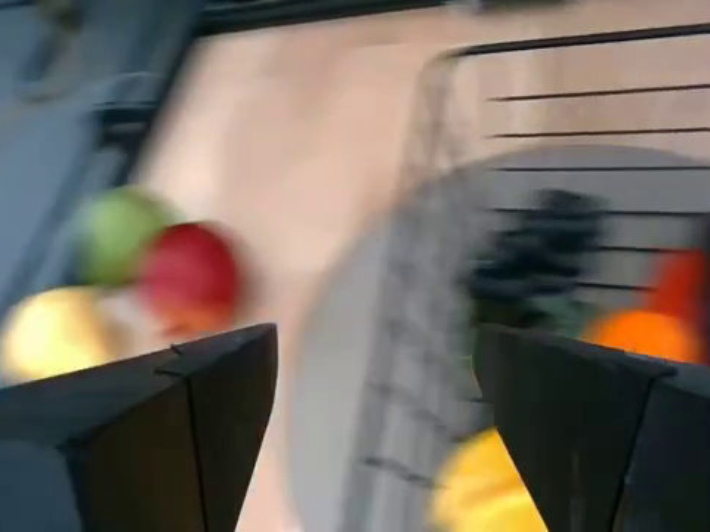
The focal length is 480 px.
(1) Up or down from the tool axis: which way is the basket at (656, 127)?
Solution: To aim directly at the basket at (656, 127), the end effector must shift, in its own frame, up.
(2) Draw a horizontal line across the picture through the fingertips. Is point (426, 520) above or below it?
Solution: In the picture, point (426, 520) is below the fingertips.
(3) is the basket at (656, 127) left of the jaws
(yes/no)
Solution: no
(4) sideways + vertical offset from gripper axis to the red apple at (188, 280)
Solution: The in-plane displacement from the gripper axis to the red apple at (188, 280) amounts to 0.118 m to the left and 0.071 m down.
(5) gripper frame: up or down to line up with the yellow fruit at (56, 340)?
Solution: To aim directly at the yellow fruit at (56, 340), the end effector must shift, in its own frame, down.
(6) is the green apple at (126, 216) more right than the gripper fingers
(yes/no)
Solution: no
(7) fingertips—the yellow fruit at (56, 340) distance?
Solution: The straight-line distance between the gripper tips and the yellow fruit at (56, 340) is 0.344 m.
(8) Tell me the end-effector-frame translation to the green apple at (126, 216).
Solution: The hand-frame displacement from the fingertips to the green apple at (126, 216) is 0.190 m to the left, 0.040 m down and 0.307 m forward.
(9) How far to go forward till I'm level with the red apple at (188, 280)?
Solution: The remaining forward travel before the fingers are even with the red apple at (188, 280) is 0.234 m.
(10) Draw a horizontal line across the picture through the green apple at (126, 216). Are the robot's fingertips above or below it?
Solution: The robot's fingertips appear below the green apple at (126, 216) in the picture.
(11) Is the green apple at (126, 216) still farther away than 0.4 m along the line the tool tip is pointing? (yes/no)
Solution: no
